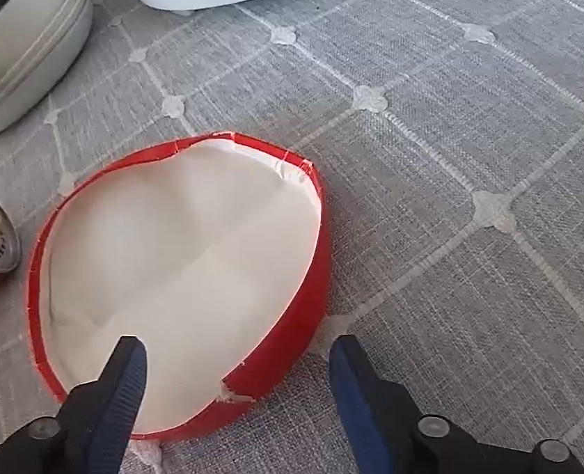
i need the depth for the spot at 99,37
I need it in meters. Answer: 0.278 m.
Estimate how far from the lens the spot at 234,372 is. I need it in meters. Answer: 0.106 m.
Does the spot at 248,218 appear deeper in the image than the spot at 266,49? Answer: No.
Work out whether the spot at 227,419 or the spot at 178,8 is the more distant one. Answer: The spot at 178,8.
